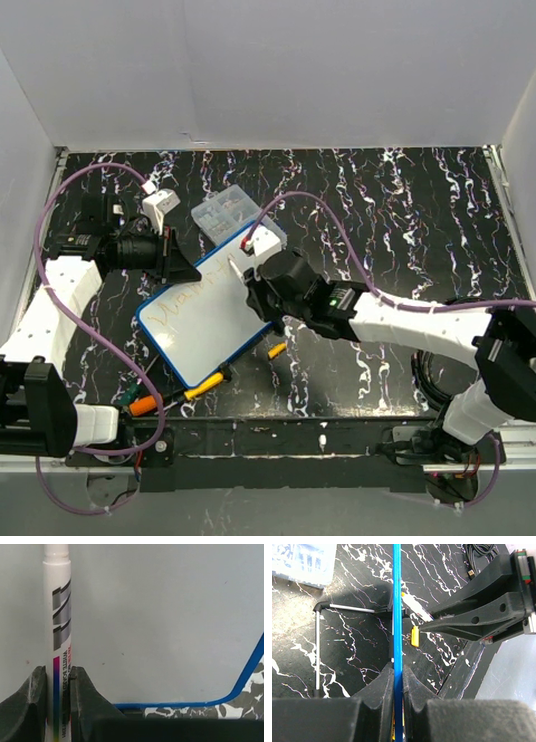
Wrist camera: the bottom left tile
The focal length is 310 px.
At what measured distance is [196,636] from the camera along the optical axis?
169 mm

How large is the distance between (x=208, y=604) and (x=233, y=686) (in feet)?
0.274

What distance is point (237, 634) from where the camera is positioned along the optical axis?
0.169m

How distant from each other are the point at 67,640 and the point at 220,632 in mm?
83

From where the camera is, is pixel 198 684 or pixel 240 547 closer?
pixel 240 547

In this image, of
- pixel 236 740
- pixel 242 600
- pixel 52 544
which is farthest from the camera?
pixel 242 600

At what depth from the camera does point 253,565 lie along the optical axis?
134 mm

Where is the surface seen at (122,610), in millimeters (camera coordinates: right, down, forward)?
(-5, -15, 149)

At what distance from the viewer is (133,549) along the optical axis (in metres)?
0.122

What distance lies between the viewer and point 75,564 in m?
0.125

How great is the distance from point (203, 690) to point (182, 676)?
25 millimetres

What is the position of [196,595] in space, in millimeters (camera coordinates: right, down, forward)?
(27, -21, 145)

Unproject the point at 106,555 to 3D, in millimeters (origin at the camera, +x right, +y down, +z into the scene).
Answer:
(-10, -35, 123)

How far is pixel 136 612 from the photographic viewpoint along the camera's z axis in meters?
0.151

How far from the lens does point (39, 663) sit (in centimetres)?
18.2

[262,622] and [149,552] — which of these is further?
[262,622]

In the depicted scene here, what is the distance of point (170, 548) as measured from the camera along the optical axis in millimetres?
124

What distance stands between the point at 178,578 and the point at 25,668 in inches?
4.19

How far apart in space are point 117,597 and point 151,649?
44mm

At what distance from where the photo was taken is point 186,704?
9.06 inches

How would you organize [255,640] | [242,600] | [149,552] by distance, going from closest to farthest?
[149,552]
[242,600]
[255,640]

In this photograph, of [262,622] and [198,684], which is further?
[198,684]

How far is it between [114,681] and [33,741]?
0.394 ft
